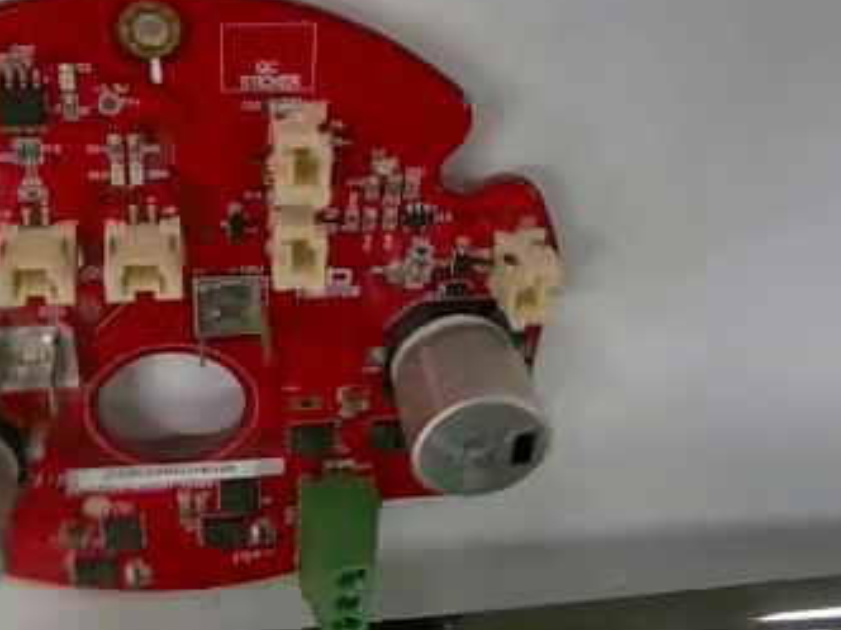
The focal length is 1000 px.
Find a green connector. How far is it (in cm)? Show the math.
Pixel: (340, 527)
Edge pixels: (300, 557), (376, 557)
Size in the image = 376 - 300 = 76 px
Actual size ≈ 1.0 cm
Depth = focal length * actual size / size in the image = 1000 * 1.0 / 76 = 13.2 cm
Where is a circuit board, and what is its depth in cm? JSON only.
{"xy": [272, 196], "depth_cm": 10.5}
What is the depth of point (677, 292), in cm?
12.7
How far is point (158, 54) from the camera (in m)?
0.097
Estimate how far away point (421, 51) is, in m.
0.112
